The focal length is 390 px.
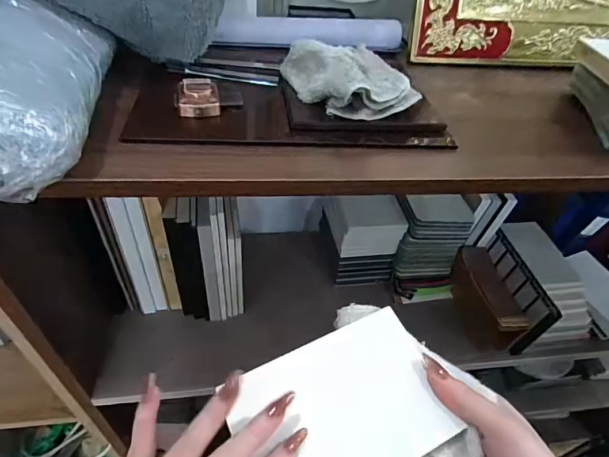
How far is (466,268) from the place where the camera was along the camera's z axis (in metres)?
0.646

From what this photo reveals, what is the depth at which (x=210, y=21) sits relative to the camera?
395mm

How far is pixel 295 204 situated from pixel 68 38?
0.504 m

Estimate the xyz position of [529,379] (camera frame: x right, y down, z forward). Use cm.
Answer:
(46.6, 31.1, 80.6)

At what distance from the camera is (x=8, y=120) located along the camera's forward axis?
0.763 ft

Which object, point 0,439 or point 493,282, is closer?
point 493,282

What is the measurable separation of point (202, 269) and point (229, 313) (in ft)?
0.383

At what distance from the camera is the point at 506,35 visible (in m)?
0.503

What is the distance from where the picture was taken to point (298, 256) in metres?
0.771

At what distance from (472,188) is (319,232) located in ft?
1.498

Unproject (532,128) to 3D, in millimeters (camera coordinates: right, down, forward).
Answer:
(253, -111, 431)

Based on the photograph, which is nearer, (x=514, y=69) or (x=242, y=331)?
(x=514, y=69)

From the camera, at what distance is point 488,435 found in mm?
259

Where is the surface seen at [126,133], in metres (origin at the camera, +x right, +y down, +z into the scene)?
(-0.150, -0.079, 0.327)

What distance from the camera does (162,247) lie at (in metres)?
0.530

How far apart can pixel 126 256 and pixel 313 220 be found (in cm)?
36.1

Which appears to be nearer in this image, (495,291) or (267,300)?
(495,291)

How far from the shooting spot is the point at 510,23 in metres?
0.503

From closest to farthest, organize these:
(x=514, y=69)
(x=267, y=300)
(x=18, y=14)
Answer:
1. (x=18, y=14)
2. (x=514, y=69)
3. (x=267, y=300)

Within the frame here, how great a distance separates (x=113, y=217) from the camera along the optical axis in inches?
19.07

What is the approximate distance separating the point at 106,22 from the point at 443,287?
0.581 meters

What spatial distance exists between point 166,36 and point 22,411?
0.653 m

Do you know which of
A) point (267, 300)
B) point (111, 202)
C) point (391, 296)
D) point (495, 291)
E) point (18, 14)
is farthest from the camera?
point (267, 300)
